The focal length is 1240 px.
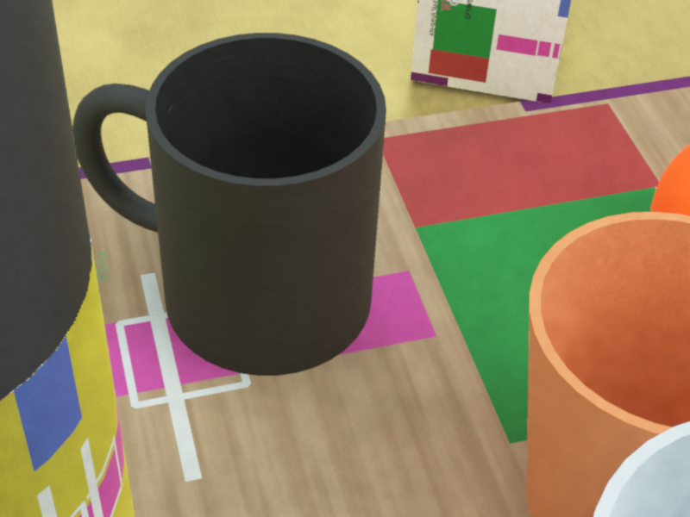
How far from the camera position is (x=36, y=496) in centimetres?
25.0

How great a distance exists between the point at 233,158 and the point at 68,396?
0.212 meters

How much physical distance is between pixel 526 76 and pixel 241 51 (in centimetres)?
15.9

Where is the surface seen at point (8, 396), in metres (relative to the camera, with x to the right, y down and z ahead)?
(-0.061, 0.025, 0.225)

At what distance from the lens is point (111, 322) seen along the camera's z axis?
0.441m

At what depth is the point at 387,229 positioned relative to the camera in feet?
1.569

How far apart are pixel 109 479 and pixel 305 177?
0.119m

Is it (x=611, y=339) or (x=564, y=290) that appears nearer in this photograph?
(x=564, y=290)

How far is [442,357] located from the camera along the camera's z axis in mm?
435

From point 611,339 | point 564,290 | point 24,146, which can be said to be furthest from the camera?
point 611,339

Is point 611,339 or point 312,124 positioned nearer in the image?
point 611,339

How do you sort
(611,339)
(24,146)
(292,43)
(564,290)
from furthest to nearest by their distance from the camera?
(292,43)
(611,339)
(564,290)
(24,146)

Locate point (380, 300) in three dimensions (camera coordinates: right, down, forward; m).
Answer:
(0.013, 0.015, 0.453)

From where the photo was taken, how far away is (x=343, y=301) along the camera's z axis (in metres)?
0.415

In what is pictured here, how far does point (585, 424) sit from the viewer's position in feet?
1.048

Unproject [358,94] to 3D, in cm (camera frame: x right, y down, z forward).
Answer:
(0.4, -5.4, 40.8)

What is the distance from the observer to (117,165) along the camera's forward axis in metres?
0.498

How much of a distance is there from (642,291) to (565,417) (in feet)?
0.214

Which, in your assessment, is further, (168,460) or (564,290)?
(168,460)

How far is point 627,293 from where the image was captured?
1.226 ft

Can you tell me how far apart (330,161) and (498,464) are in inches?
4.79

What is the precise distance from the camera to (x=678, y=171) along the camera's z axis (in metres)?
0.433

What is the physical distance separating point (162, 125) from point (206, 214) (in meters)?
0.043
